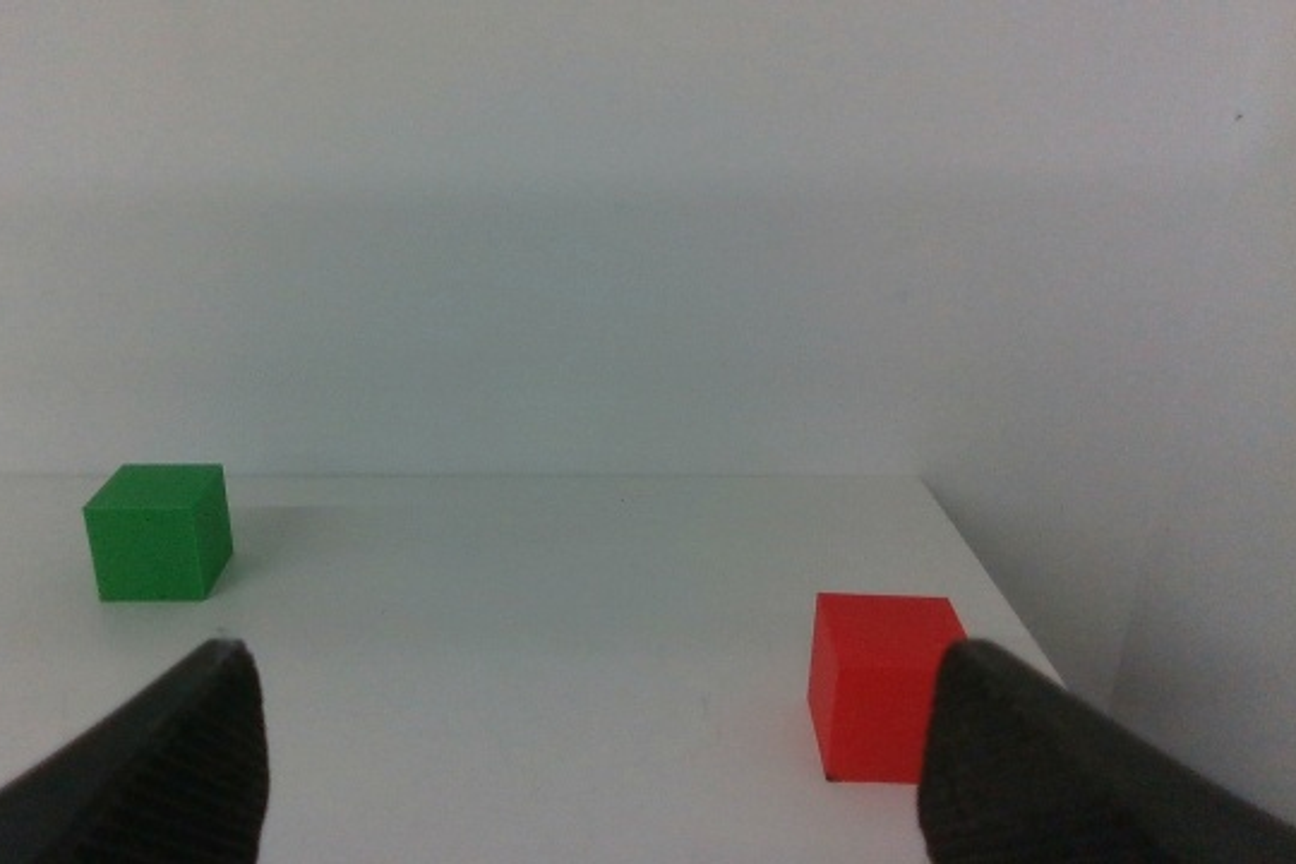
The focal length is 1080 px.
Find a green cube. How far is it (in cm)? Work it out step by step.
Location: (157, 529)
Edge pixels: (87, 532), (231, 532)
Size in pixels = 231 − 87 = 144 px
Actual size ≈ 6.8 cm
Distance = focal length × actual size / size in pixels = 1080 × 6.8 / 144 = 51.0 cm
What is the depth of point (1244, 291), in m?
0.589
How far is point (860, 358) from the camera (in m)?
0.637
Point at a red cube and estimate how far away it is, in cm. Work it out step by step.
Location: (882, 687)
Edge pixels: (877, 781), (890, 597)
Size in pixels = √((890 − 877)² + (781 − 597)²) = 184 px
Actual size ≈ 6.8 cm
Distance = focal length × actual size / size in pixels = 1080 × 6.8 / 184 = 39.9 cm
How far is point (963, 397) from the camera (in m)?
0.648
